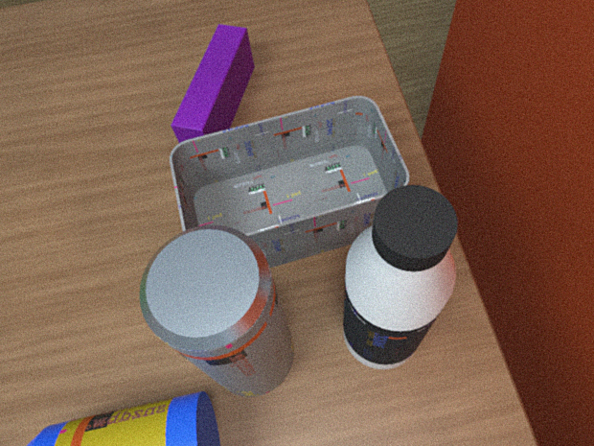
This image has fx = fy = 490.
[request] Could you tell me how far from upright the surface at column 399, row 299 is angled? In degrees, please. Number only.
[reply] 20
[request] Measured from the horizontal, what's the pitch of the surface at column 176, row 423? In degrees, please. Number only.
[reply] 23
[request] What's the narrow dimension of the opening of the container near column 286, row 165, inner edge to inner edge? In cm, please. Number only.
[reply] 7.8
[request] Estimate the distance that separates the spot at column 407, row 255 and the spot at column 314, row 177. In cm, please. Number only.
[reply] 20.4
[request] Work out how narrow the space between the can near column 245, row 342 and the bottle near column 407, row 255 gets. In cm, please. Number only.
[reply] 3.2
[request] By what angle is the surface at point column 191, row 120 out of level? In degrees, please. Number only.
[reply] 0
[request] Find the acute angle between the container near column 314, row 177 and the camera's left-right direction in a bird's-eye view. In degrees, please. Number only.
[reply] 16
